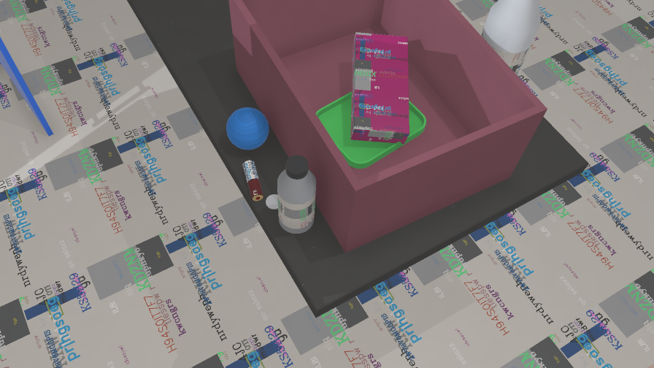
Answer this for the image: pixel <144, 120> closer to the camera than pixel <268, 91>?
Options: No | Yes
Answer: No
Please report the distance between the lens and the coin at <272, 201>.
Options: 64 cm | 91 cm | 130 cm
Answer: 91 cm
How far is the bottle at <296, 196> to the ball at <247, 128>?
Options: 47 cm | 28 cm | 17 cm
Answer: 17 cm
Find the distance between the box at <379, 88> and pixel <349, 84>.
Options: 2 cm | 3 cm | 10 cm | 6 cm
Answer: 10 cm
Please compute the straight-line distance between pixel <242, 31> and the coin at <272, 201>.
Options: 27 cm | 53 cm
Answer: 27 cm
